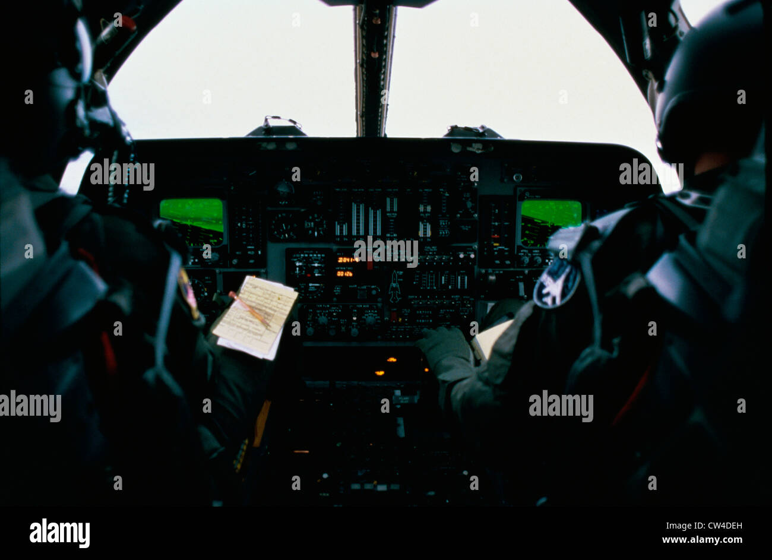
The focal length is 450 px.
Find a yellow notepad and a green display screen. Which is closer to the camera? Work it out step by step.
Yellow notepad: pixel (249, 325), depth ≈ 99.7 cm
Green display screen: pixel (195, 220), depth ≈ 139.9 cm
Depths: 99.7 < 139.9
Answer: yellow notepad
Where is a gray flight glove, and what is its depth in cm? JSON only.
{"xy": [444, 346], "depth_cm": 114.8}
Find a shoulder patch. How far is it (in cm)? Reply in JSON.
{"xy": [556, 284], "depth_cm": 70.9}
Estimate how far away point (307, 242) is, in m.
1.402
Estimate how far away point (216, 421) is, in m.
0.834
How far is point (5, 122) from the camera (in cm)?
58.0
